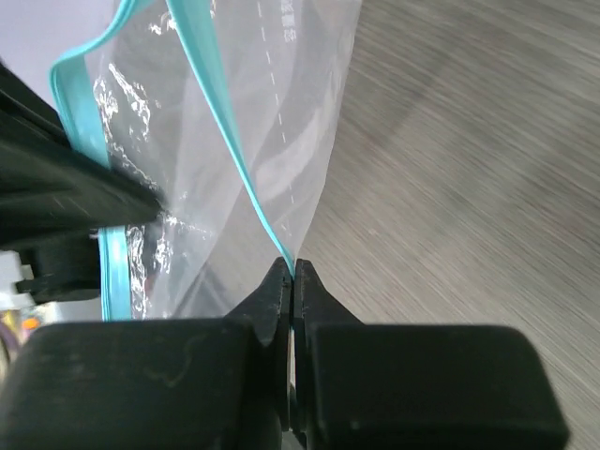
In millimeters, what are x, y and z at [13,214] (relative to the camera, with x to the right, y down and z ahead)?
(-123, -4, 155)

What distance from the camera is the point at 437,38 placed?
22.9 centimetres

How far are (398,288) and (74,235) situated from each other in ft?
0.671

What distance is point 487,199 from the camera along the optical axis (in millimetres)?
220

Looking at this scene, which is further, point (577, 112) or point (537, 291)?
point (537, 291)

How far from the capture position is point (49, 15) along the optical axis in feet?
1.655

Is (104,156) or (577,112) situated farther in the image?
(577,112)

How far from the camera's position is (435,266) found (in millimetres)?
246

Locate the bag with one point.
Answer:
(281, 103)

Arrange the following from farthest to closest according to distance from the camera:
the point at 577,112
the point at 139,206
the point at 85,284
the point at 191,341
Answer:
the point at 85,284 → the point at 577,112 → the point at 139,206 → the point at 191,341

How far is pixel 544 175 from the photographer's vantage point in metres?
0.200

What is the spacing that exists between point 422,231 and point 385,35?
0.449ft

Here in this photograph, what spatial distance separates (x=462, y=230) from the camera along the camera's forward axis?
9.13 inches

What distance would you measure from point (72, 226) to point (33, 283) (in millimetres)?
276

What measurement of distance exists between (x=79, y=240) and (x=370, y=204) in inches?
13.00

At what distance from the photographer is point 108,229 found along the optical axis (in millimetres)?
169

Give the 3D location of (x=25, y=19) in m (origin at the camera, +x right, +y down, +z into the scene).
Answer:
(-0.374, -0.278, 0.494)

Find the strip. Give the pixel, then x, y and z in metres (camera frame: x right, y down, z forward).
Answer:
(292, 274), at (-0.003, 0.017, 0.124)

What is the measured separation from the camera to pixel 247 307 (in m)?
0.092
